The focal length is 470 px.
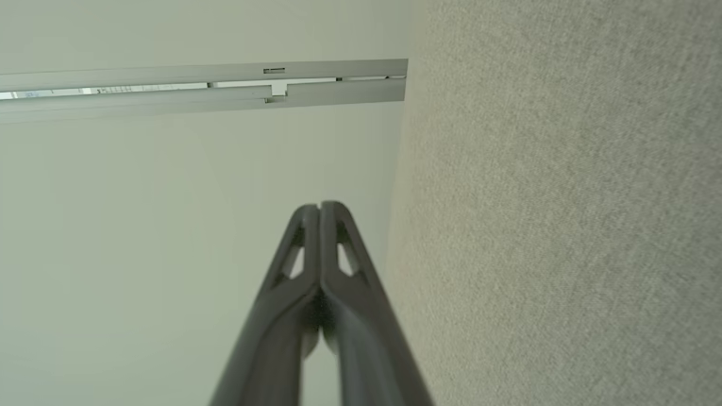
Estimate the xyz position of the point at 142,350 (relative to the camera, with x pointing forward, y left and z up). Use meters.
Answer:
(0.962, 0.470, -0.319)

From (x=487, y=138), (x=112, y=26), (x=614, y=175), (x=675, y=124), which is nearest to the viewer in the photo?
(x=675, y=124)

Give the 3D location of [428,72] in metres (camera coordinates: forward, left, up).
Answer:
(0.364, -0.050, 0.101)

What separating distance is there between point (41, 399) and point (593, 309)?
1.197 meters

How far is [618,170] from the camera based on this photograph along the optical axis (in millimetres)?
180

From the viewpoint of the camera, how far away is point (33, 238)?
2.492 ft

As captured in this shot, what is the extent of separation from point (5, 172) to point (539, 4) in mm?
812

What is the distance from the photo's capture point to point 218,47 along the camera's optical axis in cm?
68.5

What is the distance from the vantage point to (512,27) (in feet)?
0.785

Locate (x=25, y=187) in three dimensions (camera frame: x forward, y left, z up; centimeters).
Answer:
(70.8, 55.7, 2.4)

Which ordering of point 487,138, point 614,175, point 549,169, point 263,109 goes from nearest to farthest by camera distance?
point 614,175, point 549,169, point 487,138, point 263,109

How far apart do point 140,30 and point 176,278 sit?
469 mm

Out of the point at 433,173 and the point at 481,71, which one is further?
the point at 433,173

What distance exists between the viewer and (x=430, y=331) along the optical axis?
38.7 cm

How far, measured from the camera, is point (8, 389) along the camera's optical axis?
0.942 meters

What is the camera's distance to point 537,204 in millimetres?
230

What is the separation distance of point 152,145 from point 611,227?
0.702 m

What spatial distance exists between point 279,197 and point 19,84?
45.5 centimetres

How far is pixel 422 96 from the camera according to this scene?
0.381m

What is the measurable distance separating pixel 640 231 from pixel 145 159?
0.727 meters

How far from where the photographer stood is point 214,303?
3.083 ft

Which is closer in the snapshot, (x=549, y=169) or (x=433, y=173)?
(x=549, y=169)

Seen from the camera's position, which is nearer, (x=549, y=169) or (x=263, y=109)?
(x=549, y=169)
